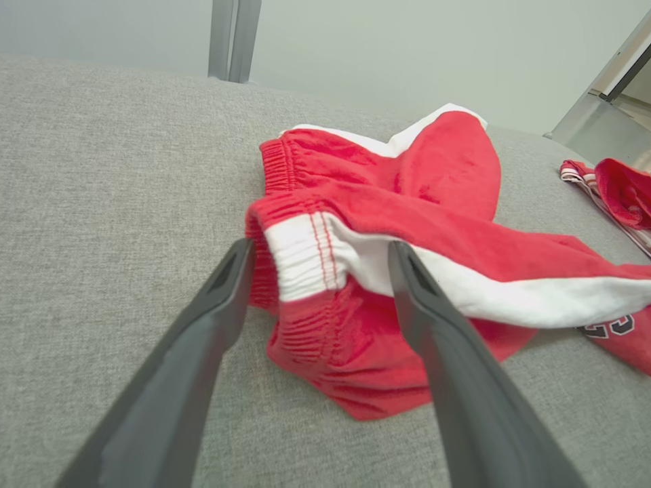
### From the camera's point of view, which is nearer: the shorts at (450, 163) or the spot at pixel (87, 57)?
The shorts at (450, 163).

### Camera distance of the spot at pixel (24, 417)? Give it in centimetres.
About 10.1 cm.

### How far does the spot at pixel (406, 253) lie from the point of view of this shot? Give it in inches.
About 3.9 in.

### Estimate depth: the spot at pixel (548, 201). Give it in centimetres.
About 33.5 cm.

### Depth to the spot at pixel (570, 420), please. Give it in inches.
About 6.9 in.

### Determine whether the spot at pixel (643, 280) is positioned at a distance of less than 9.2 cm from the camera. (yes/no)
No.

